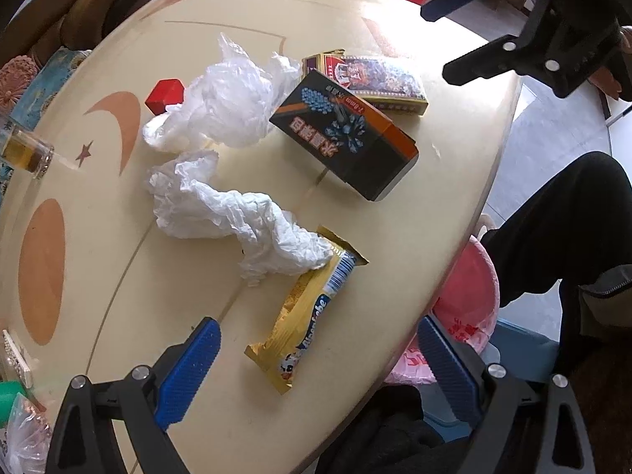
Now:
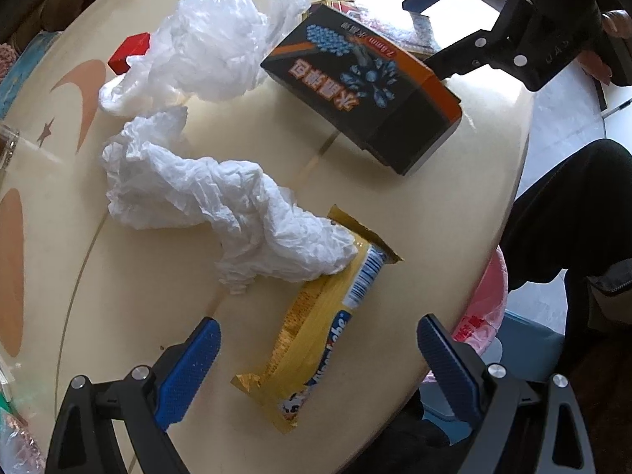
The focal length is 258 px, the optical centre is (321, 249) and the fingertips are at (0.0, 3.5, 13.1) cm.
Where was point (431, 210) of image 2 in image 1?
[398, 226]
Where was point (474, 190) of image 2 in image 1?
[437, 210]
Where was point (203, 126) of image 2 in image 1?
[229, 163]
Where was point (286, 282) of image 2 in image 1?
[287, 276]
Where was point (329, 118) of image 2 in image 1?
[319, 159]
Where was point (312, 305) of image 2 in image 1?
[303, 290]
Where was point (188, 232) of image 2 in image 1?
[220, 241]
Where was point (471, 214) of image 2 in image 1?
[432, 229]
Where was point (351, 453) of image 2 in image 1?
[335, 418]
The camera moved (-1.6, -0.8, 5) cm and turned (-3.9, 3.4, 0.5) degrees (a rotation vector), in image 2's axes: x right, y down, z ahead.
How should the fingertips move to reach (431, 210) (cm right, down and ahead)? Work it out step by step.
In image 1: (398, 226)
Lens distortion: too large to triangulate
Depth ≈ 13.1 cm
Right of the camera ≈ 6.0 cm
Down from the camera ≈ -2.2 cm
Offset = (right, down, depth) − fingertips = (6.0, -2.2, 13.1) − (0.0, 3.5, 13.1) = (6.0, -5.7, 0.0) cm
Between the fingers? no
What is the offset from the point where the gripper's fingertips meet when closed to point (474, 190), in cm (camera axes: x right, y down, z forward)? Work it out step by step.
In image 1: (437, 210)
Lens distortion: too large to triangulate
Depth ≈ 13.3 cm
Right of the camera ≈ 9.2 cm
Down from the camera ≈ -3.5 cm
Offset = (right, down, depth) − fingertips = (9.2, -3.5, 13.3) − (0.0, 3.5, 13.1) = (9.2, -7.0, 0.2) cm
Between the fingers? no
